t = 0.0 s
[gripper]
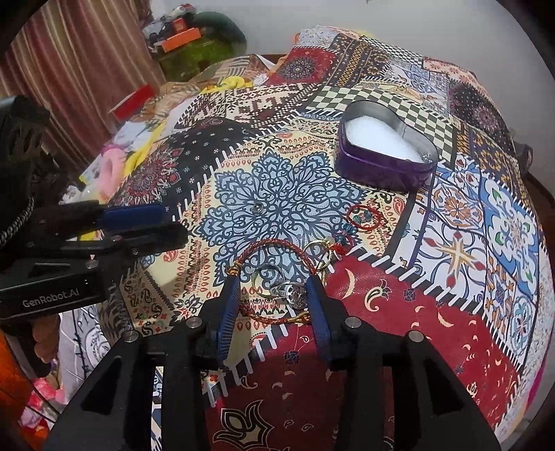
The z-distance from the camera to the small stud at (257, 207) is 18 centimetres.
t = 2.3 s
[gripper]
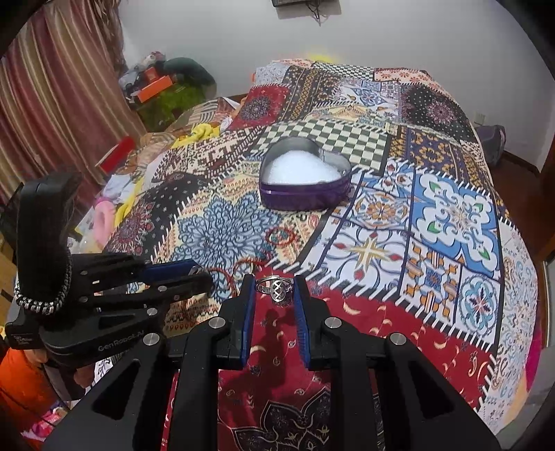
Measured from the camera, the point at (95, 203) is 63 centimetres away.
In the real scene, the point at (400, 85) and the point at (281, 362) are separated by 81 centimetres, point to point.
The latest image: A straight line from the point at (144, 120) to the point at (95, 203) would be 123 centimetres long.
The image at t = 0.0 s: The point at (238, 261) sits 15 centimetres from the camera.
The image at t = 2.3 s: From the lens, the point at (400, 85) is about 50 centimetres away.
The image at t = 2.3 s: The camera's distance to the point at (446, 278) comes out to 13 centimetres.
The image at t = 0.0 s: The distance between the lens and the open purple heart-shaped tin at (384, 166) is 14 centimetres.
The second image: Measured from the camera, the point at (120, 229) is 28 centimetres away.
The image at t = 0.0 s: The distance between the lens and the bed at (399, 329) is 9 centimetres.
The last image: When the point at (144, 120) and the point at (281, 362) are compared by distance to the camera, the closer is the point at (281, 362).
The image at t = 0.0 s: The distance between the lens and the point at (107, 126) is 117 centimetres.
